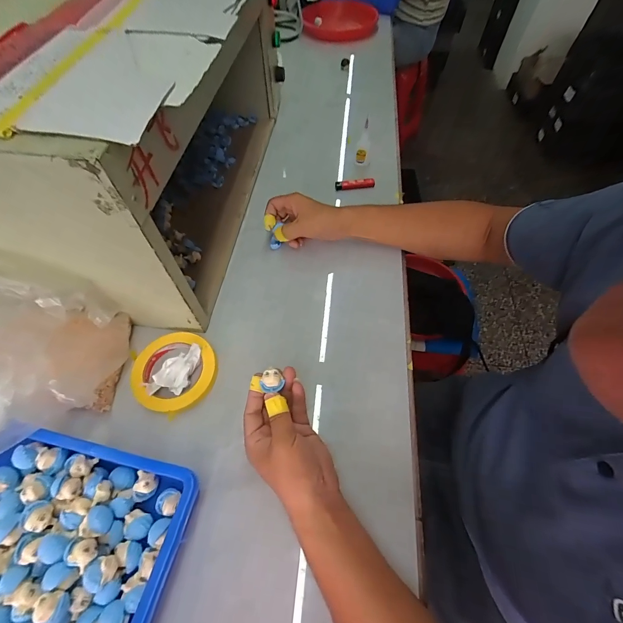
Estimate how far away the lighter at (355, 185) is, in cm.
64.7
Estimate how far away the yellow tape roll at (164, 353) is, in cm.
43.7
